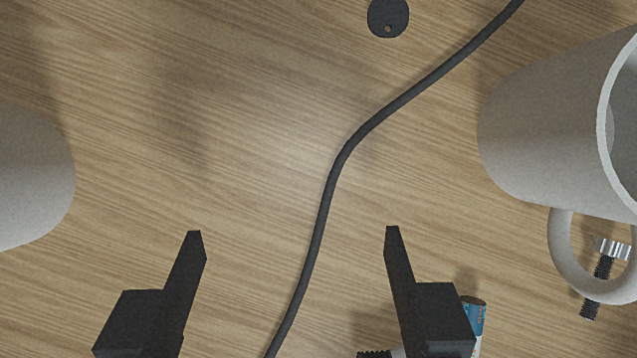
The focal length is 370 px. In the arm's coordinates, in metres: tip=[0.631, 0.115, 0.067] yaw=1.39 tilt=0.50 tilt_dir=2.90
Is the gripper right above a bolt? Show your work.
Bolt: pixel (603, 268)
Where the gripper would land: (295, 226)
Gap right in the picture ≈ 0.166 m
Gap up in the picture ≈ -0.026 m
Picture right, in the arm's axes = (cos(yaw), sin(yaw)) = (cos(1.39), sin(1.39)) = (0.180, 0.984)
Picture up, in the arm's axes = (-sin(yaw), cos(yaw)) = (-0.984, 0.180)
Move = gap right × picture right + gap up × picture up = 0.166 × (0.180, 0.984) + (-0.026) × (-0.984, 0.180) = (0.055, 0.159) m
New position = tip + move = (0.631, 0.115) + (0.055, 0.159) = (0.686, 0.274) m
Length of the move = √(0.055² + 0.159²) = 0.168 m
Lined up (within 0.02 m)? 0.168 ≥ 0.02, so no
